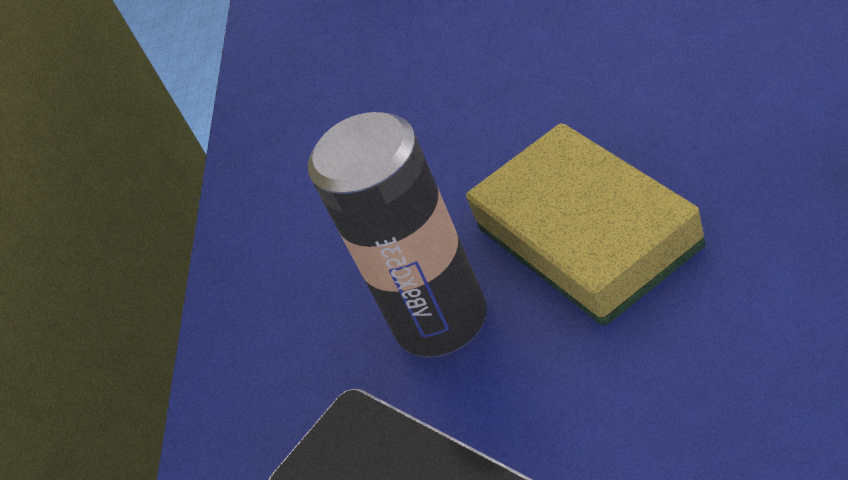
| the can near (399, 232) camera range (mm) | 535 |
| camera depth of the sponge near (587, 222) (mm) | 596 |
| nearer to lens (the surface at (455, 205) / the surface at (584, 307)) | surface at (584, 307) |
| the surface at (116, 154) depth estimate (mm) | 1198 |
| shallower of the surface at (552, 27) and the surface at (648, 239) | surface at (648, 239) |
